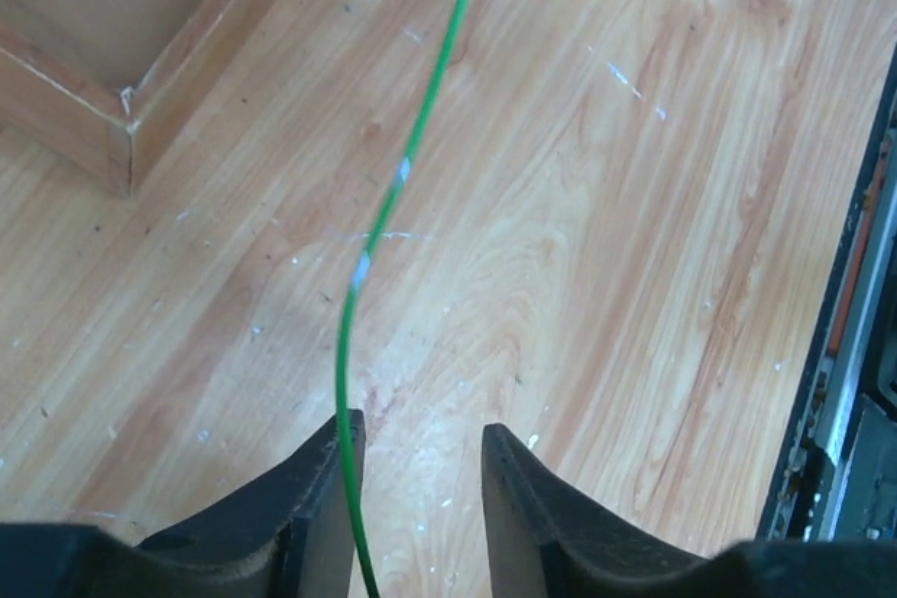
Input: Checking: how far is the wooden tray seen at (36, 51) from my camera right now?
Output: Around 156 millimeters.
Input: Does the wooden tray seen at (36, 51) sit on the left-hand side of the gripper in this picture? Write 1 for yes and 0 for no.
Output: 1
